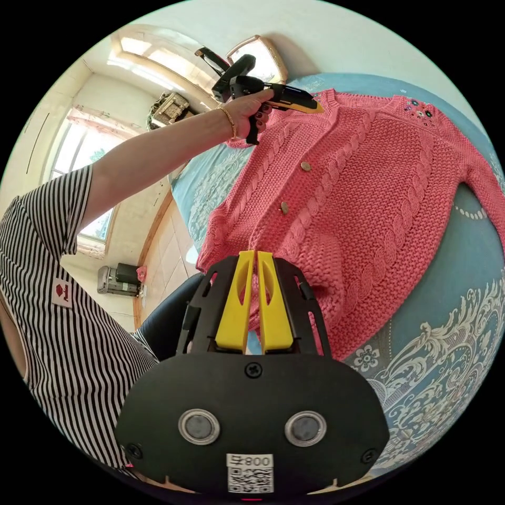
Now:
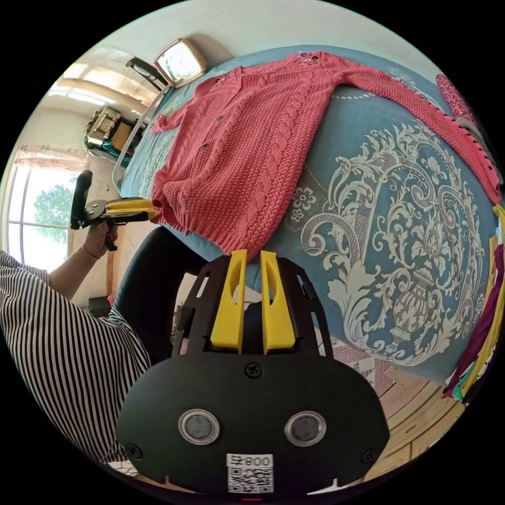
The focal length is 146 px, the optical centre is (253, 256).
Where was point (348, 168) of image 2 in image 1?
[425, 338]
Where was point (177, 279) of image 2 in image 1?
hidden
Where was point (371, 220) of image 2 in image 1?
[405, 394]
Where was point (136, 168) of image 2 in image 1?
[193, 177]
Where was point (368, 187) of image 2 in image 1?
[426, 365]
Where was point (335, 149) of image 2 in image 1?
[428, 308]
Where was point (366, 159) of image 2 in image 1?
[445, 331]
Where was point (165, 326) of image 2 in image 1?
hidden
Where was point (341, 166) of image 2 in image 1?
[421, 334]
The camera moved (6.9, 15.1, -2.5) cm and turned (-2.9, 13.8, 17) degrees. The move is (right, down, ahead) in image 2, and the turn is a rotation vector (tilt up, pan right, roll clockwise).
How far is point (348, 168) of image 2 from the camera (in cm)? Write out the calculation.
Match in image 1: (425, 338)
Lens distortion: too large to triangulate
Estimated depth ~ 15.3 cm
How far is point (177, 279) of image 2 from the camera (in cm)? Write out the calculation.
Match in image 1: hidden, so can't triangulate
Estimated depth ~ 36.2 cm
